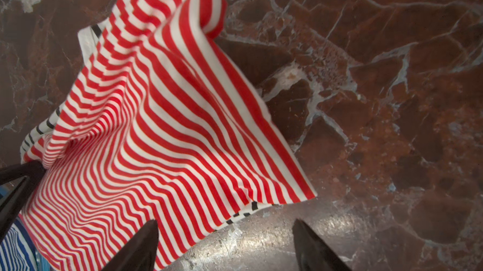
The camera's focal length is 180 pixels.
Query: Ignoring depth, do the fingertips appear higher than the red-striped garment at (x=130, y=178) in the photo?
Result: no
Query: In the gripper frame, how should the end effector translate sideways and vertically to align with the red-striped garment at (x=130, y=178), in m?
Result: left 0.087 m / down 0.029 m
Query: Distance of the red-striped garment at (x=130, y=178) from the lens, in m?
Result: 0.170 m
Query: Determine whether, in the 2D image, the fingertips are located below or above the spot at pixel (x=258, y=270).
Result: above
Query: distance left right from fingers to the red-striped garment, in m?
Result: left 0.087 m
